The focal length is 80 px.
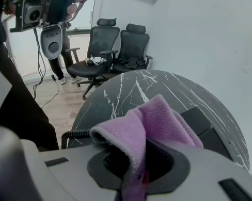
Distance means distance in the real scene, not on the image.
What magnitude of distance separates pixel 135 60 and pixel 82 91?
104.1 centimetres

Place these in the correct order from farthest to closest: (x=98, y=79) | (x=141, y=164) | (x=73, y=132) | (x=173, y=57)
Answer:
1. (x=98, y=79)
2. (x=173, y=57)
3. (x=73, y=132)
4. (x=141, y=164)

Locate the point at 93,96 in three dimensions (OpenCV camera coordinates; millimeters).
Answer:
(-101, -13, 242)

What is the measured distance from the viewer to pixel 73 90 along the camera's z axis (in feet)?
4.240

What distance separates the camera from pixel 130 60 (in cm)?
121.1

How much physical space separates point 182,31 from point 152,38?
65.5 cm

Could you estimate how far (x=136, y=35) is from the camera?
1.106m

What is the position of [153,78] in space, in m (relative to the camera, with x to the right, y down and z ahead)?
(0.141, -0.117, 0.376)

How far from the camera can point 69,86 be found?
136.2cm

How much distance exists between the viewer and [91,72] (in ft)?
2.887

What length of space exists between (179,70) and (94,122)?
2.907ft

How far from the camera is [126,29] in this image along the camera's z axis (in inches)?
42.88

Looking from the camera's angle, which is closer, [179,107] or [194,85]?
[179,107]

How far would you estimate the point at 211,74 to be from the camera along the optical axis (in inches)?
14.45

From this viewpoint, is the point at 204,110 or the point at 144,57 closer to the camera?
the point at 204,110

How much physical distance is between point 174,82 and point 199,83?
1.204 ft

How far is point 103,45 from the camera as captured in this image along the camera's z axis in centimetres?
104.4
